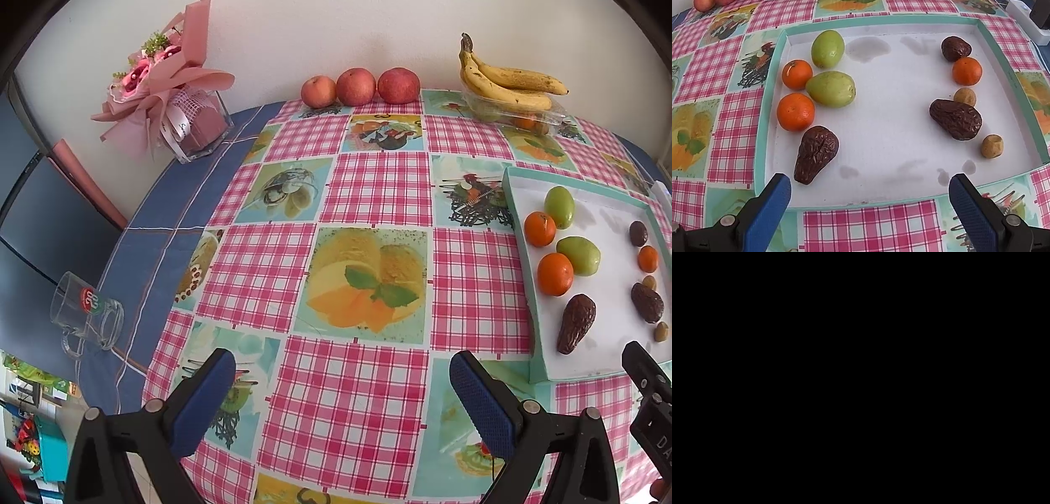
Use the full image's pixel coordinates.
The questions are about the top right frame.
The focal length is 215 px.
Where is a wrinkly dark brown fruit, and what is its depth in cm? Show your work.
Location: (815, 153)
Endpoints: (798, 148), (828, 163)
Apparent span = √((828 - 798)² + (163 - 148)²) = 34 px
Actual span ≈ 3.0 cm
Distance = focal length · actual span / apparent span = 215 · 3.0 / 34 = 19.0 cm
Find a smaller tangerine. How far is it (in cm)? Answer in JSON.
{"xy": [967, 71], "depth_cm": 22.2}
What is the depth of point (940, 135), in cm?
21.2
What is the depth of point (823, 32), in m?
0.243
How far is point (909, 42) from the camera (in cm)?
28.0
